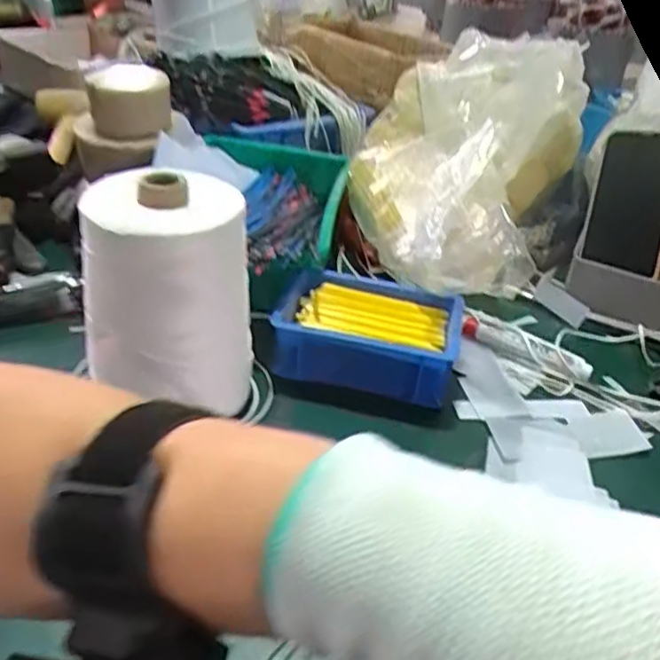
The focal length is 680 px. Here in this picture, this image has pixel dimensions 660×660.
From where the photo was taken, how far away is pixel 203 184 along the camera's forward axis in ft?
1.426

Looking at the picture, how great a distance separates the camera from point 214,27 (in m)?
0.850

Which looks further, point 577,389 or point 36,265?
point 36,265

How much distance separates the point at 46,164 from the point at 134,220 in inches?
11.99

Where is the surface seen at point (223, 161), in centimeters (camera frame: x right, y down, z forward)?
(-11.7, -18.5, 74.6)

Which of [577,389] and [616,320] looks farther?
[616,320]

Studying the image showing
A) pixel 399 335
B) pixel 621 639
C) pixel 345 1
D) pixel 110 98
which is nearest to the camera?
pixel 621 639

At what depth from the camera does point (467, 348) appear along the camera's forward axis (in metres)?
0.604

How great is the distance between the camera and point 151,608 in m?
0.176

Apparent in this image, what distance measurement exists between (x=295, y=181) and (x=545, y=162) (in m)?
0.259

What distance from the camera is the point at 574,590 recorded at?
130 mm

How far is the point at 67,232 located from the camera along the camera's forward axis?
704 mm

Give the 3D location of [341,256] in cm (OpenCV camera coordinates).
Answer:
(1.2, -7.8, 72.1)

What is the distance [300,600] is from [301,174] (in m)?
0.643

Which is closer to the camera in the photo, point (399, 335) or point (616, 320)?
point (399, 335)

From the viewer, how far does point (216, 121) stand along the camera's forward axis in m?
0.788

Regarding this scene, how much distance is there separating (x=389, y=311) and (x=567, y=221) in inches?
10.91

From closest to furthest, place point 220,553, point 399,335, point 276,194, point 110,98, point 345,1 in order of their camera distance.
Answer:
point 220,553, point 399,335, point 110,98, point 276,194, point 345,1

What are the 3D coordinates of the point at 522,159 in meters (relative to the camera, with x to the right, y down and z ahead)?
(0.194, -0.171, 0.682)

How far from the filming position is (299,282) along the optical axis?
22.32 inches

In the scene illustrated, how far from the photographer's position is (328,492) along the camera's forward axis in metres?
0.151

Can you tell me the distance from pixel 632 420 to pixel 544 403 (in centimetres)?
6.7

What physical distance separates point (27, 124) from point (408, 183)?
550 mm
